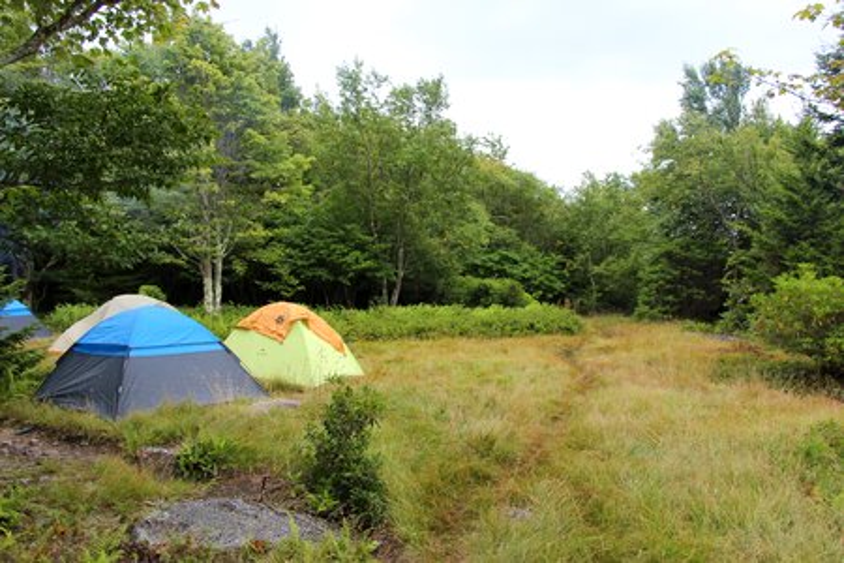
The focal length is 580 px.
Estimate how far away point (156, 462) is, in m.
5.148
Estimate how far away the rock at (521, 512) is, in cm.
419.1
